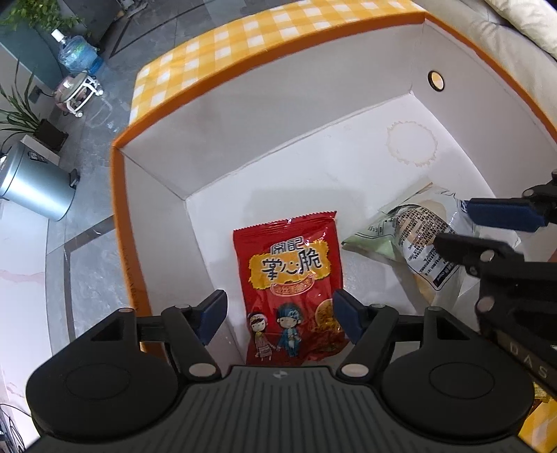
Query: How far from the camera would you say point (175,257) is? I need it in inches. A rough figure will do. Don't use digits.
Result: Seven inches
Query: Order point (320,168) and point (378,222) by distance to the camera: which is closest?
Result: Point (378,222)
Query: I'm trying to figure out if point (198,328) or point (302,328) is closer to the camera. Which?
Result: Point (198,328)
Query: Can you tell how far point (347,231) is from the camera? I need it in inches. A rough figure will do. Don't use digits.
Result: Nine inches
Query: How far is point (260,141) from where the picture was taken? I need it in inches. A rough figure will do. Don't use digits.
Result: Nine inches
